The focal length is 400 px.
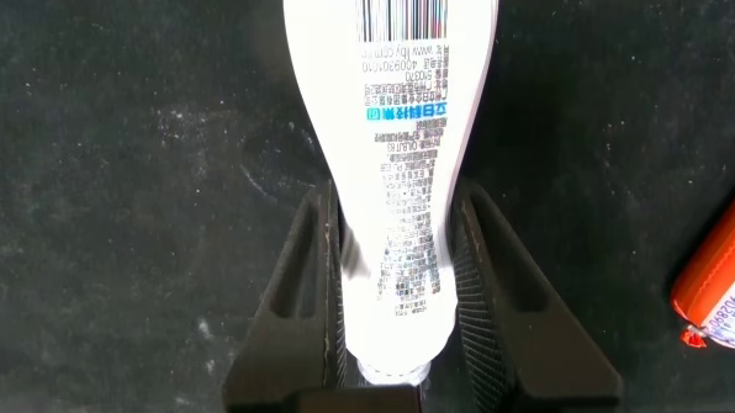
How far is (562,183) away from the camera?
0.430 ft

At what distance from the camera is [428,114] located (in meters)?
0.10

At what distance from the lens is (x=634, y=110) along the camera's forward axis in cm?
12.1

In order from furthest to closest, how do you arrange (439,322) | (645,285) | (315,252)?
(645,285) → (439,322) → (315,252)

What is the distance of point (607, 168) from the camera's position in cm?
12.9

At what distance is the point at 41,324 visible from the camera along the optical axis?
14.8cm

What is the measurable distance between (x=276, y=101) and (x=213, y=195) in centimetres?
3.8

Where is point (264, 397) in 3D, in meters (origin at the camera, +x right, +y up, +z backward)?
(-0.017, -0.031, -0.064)

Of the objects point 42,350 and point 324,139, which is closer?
point 324,139

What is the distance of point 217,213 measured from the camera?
0.427ft

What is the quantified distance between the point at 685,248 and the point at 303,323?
14.5cm

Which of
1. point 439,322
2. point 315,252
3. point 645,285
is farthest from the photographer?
point 645,285

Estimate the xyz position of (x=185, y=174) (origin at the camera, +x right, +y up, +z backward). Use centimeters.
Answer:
(-5.7, 1.0, -12.4)

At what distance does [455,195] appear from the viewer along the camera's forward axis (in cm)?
11.0

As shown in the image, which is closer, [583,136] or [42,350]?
[583,136]

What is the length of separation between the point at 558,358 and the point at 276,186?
3.56 inches

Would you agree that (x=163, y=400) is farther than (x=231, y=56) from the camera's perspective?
Yes

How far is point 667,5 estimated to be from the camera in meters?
0.11

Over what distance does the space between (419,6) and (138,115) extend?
0.09 metres

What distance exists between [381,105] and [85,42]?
0.273 feet

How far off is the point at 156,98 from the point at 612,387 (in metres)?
0.13

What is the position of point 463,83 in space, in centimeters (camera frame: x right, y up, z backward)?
(2.3, 2.9, -9.4)

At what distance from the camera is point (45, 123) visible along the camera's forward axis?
11.4cm
